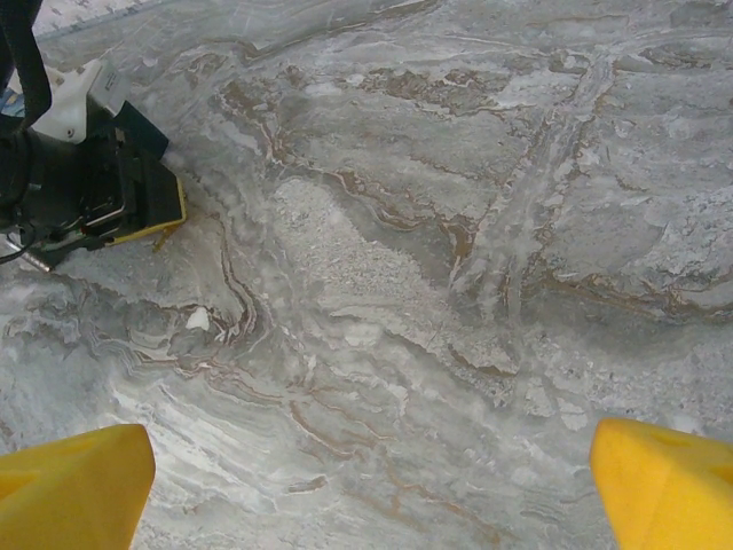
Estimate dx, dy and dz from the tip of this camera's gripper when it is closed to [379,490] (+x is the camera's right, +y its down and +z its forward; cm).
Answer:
(0.5, 8.0, 14.6)

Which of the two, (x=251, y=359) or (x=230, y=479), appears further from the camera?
(x=251, y=359)

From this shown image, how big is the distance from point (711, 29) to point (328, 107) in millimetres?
269

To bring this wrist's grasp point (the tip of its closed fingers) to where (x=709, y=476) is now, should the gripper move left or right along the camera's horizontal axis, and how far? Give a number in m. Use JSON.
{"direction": "right", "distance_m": 0.051}

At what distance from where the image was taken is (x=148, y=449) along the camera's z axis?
94 millimetres

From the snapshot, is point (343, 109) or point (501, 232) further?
point (343, 109)

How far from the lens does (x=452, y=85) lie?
0.34 metres

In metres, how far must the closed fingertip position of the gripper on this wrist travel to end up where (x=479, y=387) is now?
0.16

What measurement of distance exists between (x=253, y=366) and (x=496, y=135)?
0.23 metres

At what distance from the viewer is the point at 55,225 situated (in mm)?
279

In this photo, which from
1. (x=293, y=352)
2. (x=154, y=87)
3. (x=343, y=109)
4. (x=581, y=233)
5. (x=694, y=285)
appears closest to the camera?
(x=694, y=285)

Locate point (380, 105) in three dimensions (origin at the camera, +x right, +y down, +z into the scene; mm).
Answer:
(10, -135, 355)

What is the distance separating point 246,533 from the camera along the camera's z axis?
0.26 m

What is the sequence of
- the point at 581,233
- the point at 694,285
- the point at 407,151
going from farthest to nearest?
the point at 407,151 > the point at 581,233 > the point at 694,285

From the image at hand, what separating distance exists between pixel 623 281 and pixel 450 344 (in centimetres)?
9.9

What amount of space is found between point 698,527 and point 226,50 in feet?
1.72

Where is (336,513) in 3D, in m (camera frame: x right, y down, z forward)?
(-0.017, 0.130, 0.243)

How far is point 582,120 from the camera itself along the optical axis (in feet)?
0.94

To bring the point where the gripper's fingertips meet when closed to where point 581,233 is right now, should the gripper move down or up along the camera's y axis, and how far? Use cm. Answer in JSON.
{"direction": "up", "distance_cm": 6.0}

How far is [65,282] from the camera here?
0.41 metres

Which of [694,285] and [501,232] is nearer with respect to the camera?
[694,285]

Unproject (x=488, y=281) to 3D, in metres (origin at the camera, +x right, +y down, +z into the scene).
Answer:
(0.071, 0.003, 0.265)

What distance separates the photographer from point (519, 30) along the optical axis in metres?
0.34

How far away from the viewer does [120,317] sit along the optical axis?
36.2 cm

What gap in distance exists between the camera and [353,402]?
0.869ft

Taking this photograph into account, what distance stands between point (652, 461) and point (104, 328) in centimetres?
39.2

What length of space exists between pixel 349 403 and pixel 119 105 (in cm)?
27.6
